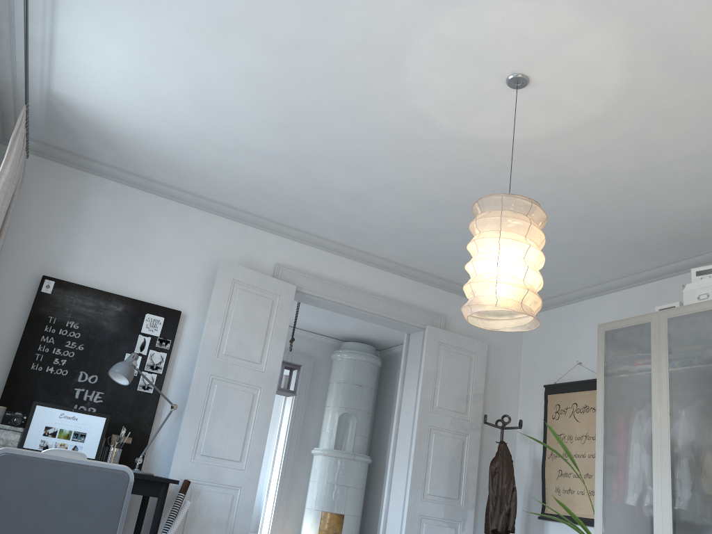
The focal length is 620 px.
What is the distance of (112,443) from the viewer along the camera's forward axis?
3.96 metres

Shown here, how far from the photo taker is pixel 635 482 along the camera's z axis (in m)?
5.86

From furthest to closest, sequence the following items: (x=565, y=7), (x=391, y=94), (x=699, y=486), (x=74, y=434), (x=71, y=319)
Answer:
(x=699, y=486), (x=71, y=319), (x=74, y=434), (x=391, y=94), (x=565, y=7)

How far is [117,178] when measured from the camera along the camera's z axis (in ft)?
15.0

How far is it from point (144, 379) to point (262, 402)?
34.1 inches

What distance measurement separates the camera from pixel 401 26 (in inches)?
109

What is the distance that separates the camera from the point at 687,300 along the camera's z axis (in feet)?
12.6

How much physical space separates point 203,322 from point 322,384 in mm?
3825

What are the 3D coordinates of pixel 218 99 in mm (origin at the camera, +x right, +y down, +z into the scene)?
(-785, -1021, 3526)

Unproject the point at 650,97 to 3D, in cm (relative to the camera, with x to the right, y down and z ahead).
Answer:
(142, -87, 297)

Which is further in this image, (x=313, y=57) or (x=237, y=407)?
(x=237, y=407)

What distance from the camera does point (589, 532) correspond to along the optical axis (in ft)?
13.7

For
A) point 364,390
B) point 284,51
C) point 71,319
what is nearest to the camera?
point 284,51

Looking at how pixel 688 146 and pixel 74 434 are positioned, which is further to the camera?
pixel 74 434

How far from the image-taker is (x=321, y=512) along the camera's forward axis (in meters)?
7.29

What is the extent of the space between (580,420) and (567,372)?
45 cm

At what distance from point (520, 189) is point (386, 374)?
4.95 m

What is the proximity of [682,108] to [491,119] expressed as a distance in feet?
3.02

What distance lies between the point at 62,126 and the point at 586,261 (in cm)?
393

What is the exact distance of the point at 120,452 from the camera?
3.91 m

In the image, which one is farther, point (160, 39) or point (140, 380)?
point (140, 380)

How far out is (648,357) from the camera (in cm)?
654

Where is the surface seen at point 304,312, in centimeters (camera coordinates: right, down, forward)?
(-61, 41, 739)
